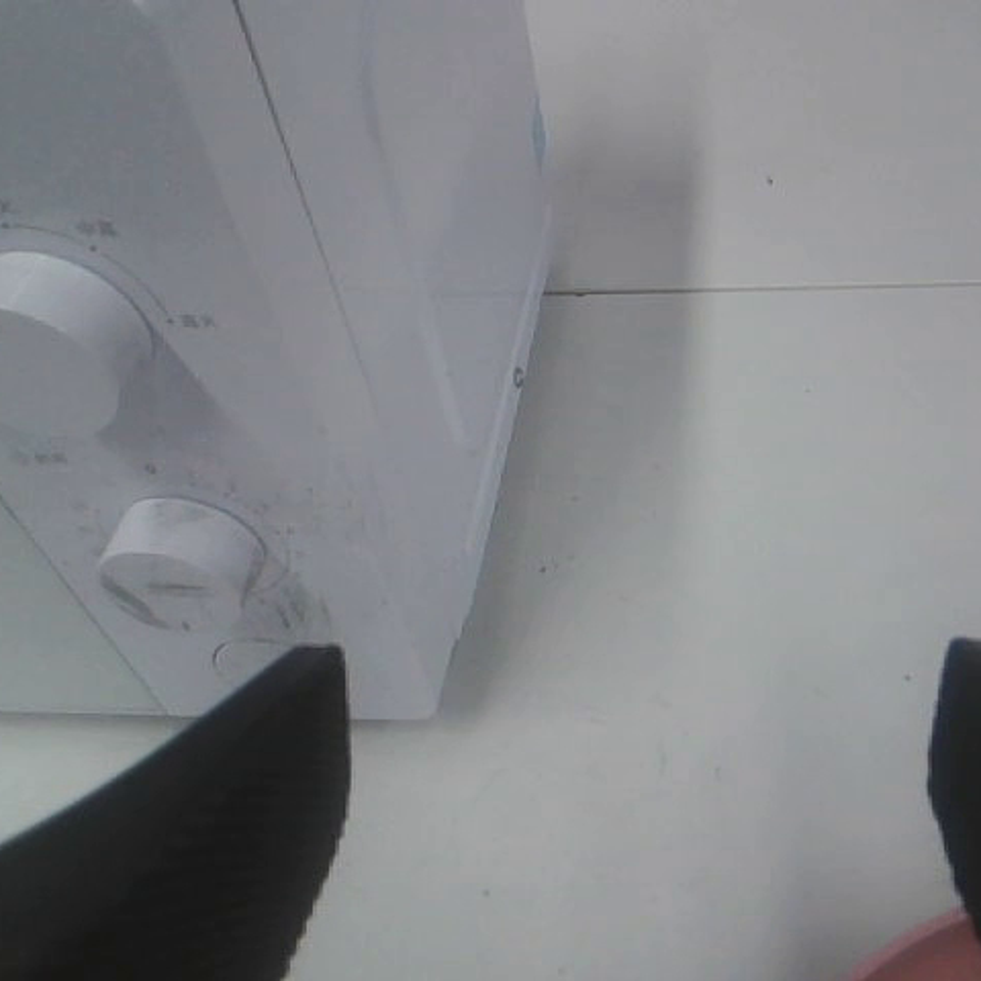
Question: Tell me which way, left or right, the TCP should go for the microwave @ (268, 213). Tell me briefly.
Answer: Left.

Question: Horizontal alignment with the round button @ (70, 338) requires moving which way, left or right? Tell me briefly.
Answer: left

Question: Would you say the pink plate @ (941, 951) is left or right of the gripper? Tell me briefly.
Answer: Right!

